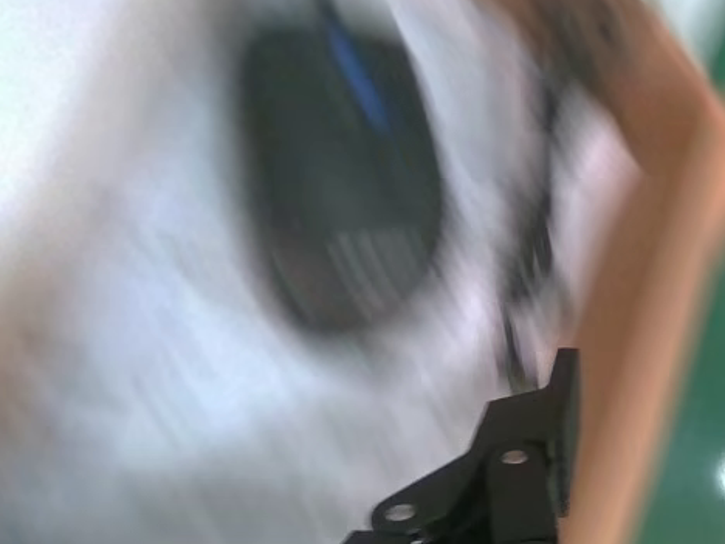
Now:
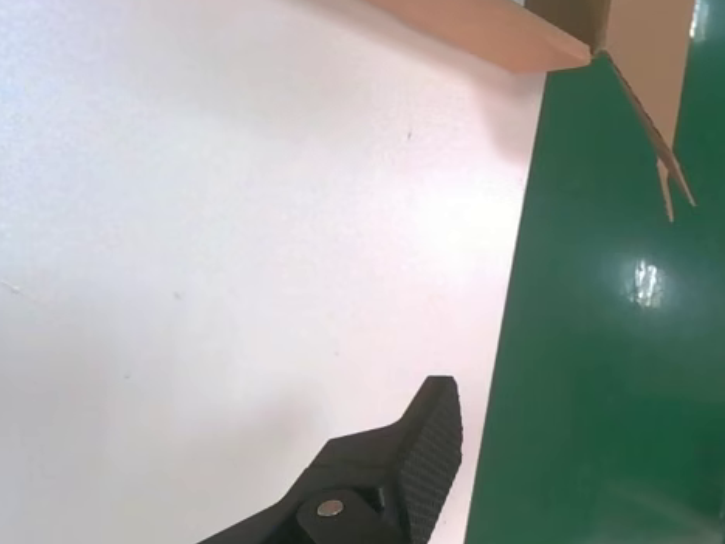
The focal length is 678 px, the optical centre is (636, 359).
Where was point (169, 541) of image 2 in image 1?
out of view
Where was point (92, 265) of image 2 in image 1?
out of view
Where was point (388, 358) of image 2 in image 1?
out of view
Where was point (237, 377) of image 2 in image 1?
out of view
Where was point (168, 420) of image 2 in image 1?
out of view
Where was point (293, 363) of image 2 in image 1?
out of view
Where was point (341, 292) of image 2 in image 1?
out of view
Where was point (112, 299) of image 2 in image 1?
out of view
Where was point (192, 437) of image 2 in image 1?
out of view
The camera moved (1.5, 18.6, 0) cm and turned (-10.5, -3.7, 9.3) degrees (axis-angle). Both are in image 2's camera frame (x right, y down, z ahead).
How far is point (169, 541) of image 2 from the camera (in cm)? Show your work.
In image 1: out of view, so can't triangulate
Depth ≈ 22.2 cm
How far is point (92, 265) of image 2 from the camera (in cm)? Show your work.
In image 1: out of view, so can't triangulate
Depth ≈ 19.7 cm
